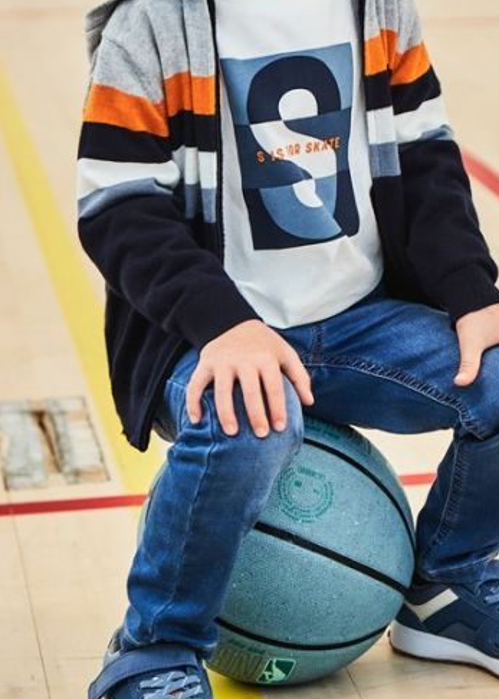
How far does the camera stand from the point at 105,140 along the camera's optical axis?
100 inches

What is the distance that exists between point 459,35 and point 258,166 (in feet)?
16.4

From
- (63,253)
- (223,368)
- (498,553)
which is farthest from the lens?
(63,253)

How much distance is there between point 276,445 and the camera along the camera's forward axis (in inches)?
95.1

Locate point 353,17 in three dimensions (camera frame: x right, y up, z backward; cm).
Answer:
(15, 47, -272)

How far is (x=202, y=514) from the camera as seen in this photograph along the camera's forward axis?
7.99ft

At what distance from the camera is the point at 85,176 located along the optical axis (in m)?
2.57

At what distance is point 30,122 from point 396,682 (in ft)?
12.4

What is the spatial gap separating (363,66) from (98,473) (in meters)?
1.16

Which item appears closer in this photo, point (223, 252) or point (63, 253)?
point (223, 252)

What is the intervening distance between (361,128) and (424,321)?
0.96 feet

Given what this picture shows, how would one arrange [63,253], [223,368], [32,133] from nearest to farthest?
[223,368] → [63,253] → [32,133]

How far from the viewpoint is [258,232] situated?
266 centimetres

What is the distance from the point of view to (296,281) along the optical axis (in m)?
2.68

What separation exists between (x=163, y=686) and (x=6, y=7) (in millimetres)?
5895

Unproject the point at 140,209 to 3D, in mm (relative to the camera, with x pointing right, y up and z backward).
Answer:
(-142, 182, -2536)

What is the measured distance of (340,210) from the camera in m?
2.69

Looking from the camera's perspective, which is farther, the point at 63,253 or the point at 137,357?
the point at 63,253

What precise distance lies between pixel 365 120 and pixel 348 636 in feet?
2.36

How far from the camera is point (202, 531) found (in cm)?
245

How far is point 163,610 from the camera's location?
99.9 inches

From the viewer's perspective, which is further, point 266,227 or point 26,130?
point 26,130

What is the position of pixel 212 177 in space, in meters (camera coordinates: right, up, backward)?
(-0.05, 0.23, -2.61)
